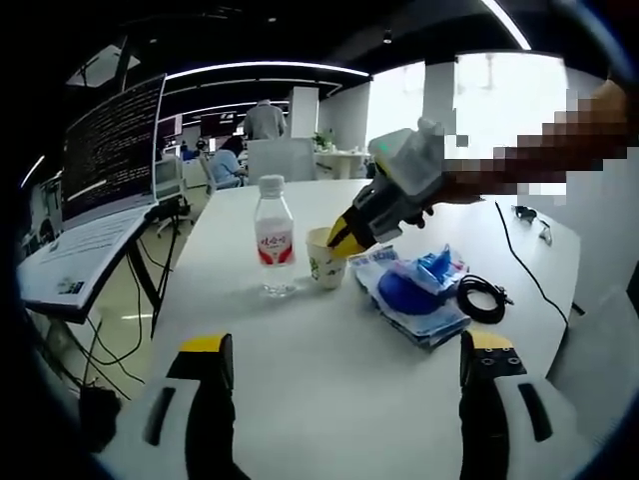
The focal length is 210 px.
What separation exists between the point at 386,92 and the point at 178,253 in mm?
4373

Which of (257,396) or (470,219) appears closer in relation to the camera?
(257,396)

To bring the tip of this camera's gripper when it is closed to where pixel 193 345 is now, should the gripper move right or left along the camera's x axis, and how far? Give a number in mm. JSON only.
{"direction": "left", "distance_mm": 69}

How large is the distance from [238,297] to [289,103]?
605.4 centimetres

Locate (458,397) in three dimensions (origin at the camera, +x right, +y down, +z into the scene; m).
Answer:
(0.135, 0.172, 0.166)

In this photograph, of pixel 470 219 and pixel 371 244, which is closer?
pixel 371 244

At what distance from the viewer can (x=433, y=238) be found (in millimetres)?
534

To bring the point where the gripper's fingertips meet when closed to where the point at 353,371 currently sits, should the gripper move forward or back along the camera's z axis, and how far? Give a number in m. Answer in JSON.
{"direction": "forward", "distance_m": 0.084}

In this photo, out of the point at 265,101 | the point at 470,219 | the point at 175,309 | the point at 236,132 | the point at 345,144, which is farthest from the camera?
the point at 345,144

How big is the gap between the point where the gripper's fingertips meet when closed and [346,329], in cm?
15.3

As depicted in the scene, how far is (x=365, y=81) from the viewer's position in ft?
12.217

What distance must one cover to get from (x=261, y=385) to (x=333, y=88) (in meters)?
6.519

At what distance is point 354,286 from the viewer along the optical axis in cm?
34.5

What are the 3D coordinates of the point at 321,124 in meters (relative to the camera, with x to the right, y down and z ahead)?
(-0.563, -3.821, 5.838)

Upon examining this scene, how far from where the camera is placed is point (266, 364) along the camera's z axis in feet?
0.674

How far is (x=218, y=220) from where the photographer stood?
22.22 inches

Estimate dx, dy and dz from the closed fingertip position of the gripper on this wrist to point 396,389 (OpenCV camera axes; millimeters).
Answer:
(65, 106, 62)

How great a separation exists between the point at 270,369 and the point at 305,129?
582.9cm

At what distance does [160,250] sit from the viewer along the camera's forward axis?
1.751 metres

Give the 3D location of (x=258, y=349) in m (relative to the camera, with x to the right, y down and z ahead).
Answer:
(-0.100, 0.126, 0.223)

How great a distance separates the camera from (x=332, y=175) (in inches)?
181.19

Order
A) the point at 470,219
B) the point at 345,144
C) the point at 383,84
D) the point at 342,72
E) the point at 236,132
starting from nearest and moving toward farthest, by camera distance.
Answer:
the point at 470,219 → the point at 236,132 → the point at 383,84 → the point at 342,72 → the point at 345,144

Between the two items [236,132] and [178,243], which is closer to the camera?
[178,243]

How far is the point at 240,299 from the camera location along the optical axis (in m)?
0.296

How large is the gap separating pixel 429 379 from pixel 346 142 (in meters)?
5.443

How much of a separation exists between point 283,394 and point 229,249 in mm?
345

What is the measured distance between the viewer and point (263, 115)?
2111 mm
